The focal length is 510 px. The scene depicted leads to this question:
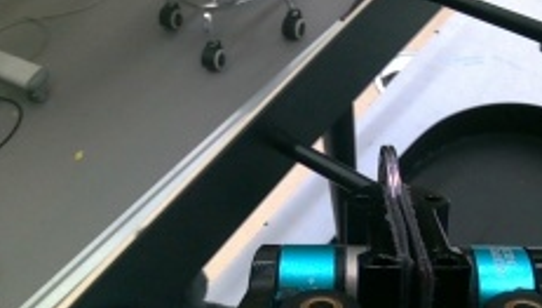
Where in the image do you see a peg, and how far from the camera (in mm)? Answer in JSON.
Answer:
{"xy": [310, 156], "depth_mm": 124}

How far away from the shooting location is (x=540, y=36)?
0.413 feet

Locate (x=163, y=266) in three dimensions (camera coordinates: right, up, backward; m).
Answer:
(-0.024, -0.025, -0.117)

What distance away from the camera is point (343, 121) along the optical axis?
0.546 ft

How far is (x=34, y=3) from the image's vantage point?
1654mm

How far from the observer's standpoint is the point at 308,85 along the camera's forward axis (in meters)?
0.130

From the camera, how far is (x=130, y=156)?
48.92 inches

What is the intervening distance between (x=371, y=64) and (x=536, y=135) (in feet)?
0.716

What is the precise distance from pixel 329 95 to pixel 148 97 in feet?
4.094

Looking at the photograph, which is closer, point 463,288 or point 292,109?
point 463,288

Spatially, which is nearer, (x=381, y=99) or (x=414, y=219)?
(x=414, y=219)

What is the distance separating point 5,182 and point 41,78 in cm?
28.0

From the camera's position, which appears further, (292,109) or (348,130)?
(348,130)

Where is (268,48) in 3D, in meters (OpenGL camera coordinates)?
(0.001, 0.269, -1.351)

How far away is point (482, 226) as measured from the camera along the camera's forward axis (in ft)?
0.949

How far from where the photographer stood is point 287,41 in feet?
4.433

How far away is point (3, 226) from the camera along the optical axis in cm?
119.5
